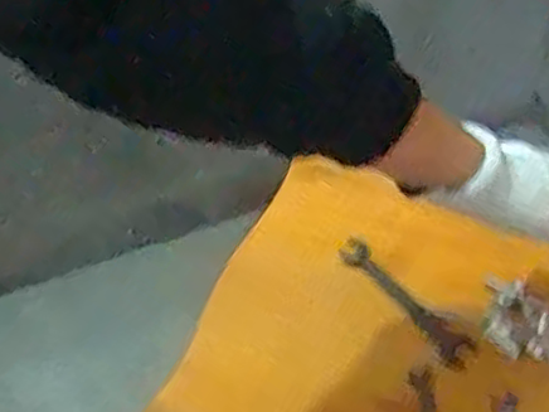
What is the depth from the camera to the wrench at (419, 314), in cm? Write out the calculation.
Opposite edges: (347, 240), (463, 356)
Actual span across the line of sight ≈ 13.1 cm
Span in pixels = sqrt((463 - 347)^2 + (356 - 240)^2) = 164 px
Focal length ≈ 790 px
Distance = focal length * actual span / span in pixels = 790 * 13.1 / 164 = 63.1 cm
